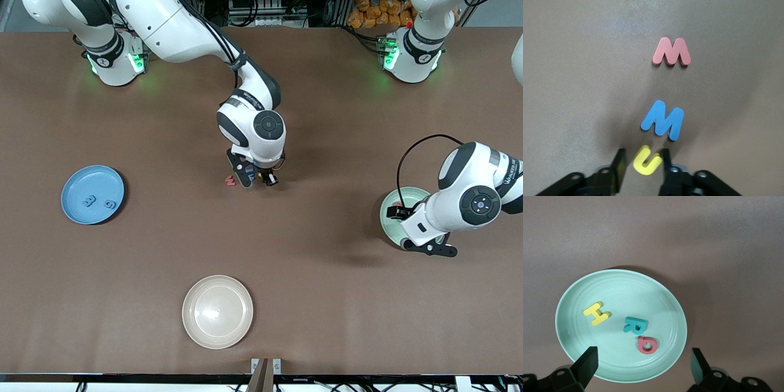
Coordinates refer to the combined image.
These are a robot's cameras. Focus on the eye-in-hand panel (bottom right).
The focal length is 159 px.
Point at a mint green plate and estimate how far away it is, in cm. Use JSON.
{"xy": [572, 302], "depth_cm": 24.0}
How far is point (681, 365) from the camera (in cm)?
29.5
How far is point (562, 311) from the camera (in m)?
0.23
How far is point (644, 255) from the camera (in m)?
0.23
